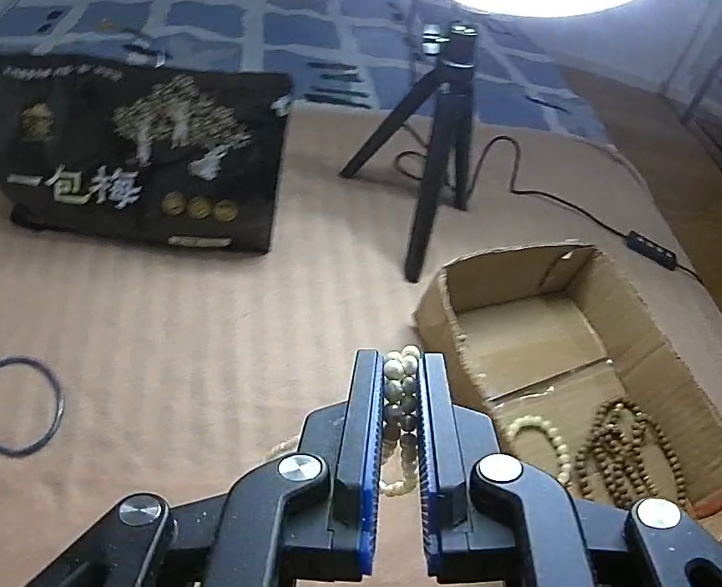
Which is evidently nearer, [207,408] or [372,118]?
[207,408]

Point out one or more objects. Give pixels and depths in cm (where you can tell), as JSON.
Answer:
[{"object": "black snack bag", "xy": [133, 156], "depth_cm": 33.4}, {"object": "open cardboard box", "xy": [653, 319]}, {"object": "pale bead bracelet", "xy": [406, 412]}, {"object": "dark ring bangle", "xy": [16, 404]}, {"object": "small black tripod", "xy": [434, 144], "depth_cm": 37.8}]

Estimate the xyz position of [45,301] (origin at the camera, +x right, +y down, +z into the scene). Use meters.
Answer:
(-0.232, 0.011, 0.327)

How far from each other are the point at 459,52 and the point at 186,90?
0.193 meters

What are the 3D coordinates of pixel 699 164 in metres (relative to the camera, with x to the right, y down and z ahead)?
(1.198, -0.431, 1.500)

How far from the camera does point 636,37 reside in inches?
64.07

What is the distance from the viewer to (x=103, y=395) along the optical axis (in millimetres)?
301

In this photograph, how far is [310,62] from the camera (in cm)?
64.1

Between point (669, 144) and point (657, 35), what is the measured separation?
0.523m

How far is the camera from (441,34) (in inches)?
13.09

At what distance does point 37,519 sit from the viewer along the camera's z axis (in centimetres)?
23.9

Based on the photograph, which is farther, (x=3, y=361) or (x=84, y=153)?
(x=84, y=153)

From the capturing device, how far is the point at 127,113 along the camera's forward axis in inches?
12.23

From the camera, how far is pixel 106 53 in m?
0.556

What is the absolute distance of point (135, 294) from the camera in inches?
13.89

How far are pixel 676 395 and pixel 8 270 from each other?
1.732 feet

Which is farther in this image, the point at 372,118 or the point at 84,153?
the point at 372,118

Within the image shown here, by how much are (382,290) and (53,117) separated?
28.6cm
